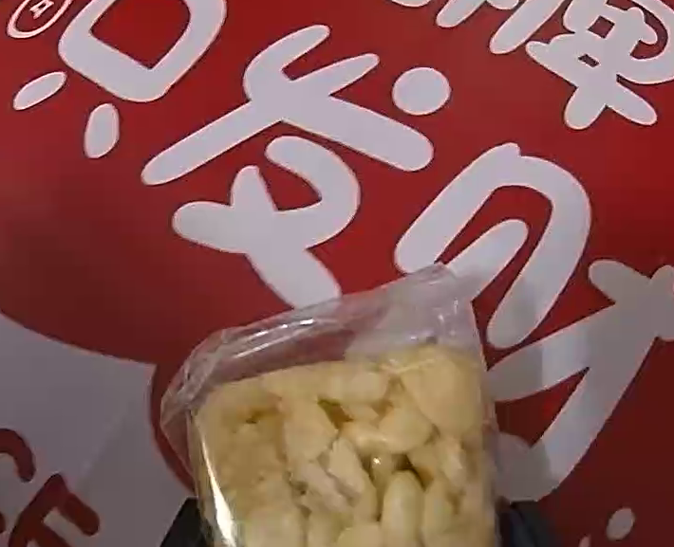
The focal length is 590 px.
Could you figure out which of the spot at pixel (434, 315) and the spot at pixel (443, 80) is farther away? the spot at pixel (443, 80)
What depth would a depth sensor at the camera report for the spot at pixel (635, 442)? 12 centimetres
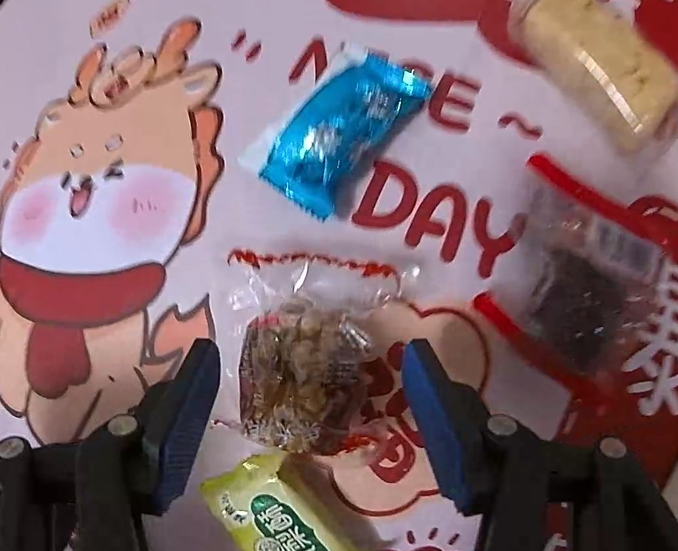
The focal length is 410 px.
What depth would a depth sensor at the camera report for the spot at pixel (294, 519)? 13 centimetres
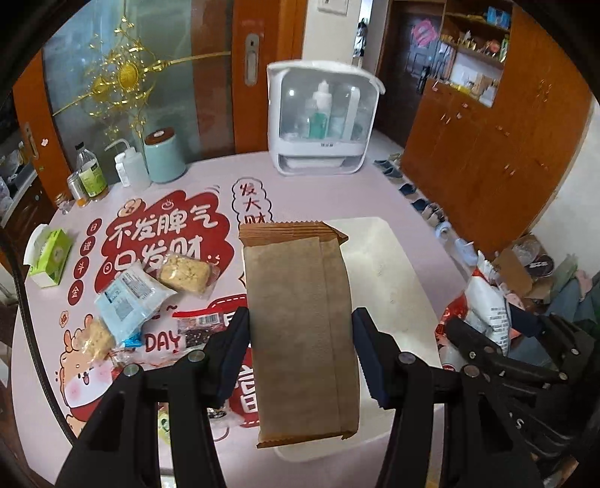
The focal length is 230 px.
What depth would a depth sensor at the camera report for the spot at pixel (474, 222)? 139 centimetres
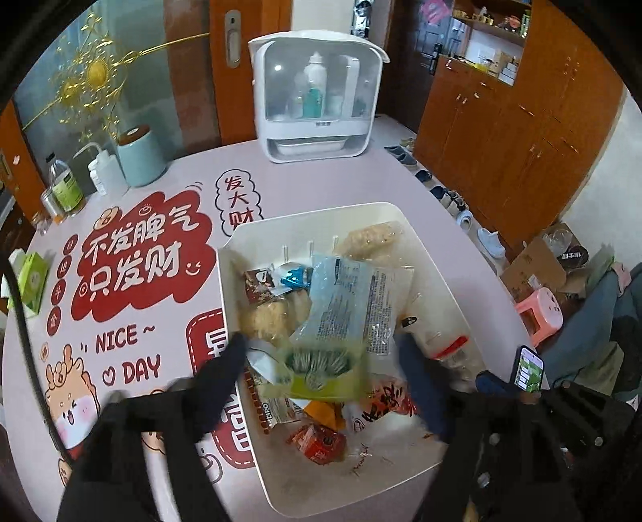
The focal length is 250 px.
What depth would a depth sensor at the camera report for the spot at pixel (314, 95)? 42 centimetres
